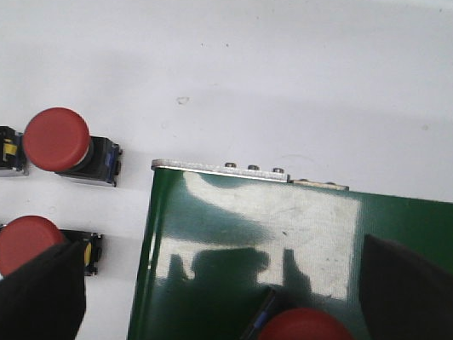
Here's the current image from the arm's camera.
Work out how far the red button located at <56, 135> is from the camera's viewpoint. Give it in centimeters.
Its depth is about 24.0 cm.
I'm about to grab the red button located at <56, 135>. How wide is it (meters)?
My estimate is 0.037 m.
